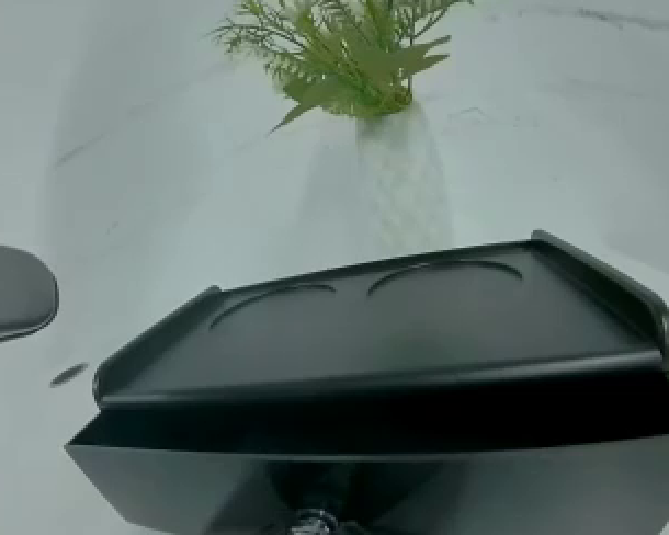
- Find the distance between the black flat-topped plastic box at (389, 323) and the camera. Give it in cm. Reply in plain English.
- 13.7 cm from the camera.
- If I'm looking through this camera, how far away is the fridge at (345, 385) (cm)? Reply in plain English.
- I don't see any fridge in this image.
- nearer the camera? the spot at pixel (492, 176) or the spot at pixel (334, 400)
Reply in plain English.
- Going with the spot at pixel (334, 400).
- Depth reading at the spot at pixel (499, 329) (cm)? Reply in plain English.
- About 11.8 cm.
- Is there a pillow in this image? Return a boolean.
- false
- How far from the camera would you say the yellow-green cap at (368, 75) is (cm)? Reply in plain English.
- The camera can't see the yellow-green cap from here.
